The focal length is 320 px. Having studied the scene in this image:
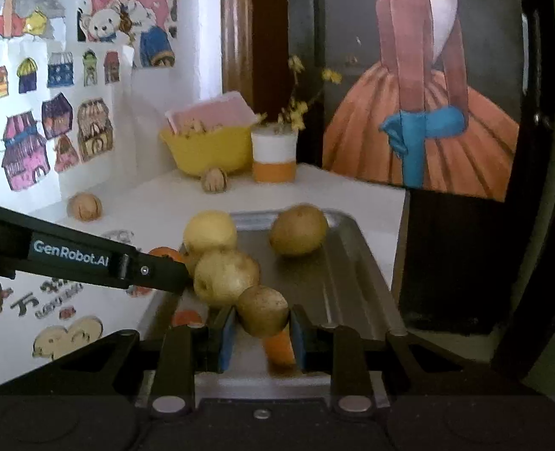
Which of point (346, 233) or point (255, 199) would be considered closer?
point (346, 233)

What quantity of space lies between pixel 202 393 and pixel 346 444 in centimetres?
16.5

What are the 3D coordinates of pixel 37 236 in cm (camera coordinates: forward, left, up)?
(8.1, 7.7, -0.3)

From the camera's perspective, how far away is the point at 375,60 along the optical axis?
0.74 meters

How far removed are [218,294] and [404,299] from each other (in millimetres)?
945

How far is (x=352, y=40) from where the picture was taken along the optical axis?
2.413 feet

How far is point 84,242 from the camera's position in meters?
0.10

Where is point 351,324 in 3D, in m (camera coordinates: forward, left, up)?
(0.239, -0.059, -0.078)

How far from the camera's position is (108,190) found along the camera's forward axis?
515mm

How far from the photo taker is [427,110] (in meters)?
0.76

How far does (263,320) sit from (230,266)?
0.12m

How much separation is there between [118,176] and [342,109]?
1.977ft

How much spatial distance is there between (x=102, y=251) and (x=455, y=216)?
0.97m

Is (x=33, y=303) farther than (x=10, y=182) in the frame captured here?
No

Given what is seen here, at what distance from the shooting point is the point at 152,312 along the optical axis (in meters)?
0.24

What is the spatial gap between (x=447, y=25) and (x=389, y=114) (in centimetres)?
32.6

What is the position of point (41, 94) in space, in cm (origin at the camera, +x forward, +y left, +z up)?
(33.7, 33.8, 19.5)

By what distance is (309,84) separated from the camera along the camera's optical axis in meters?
0.82

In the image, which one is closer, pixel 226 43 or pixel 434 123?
pixel 226 43

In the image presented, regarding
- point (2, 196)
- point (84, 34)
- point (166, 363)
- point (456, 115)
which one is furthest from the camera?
point (456, 115)

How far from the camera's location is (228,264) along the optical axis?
0.25 m

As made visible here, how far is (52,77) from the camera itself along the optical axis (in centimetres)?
34.6

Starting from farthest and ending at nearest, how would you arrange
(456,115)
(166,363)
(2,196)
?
(456,115), (2,196), (166,363)
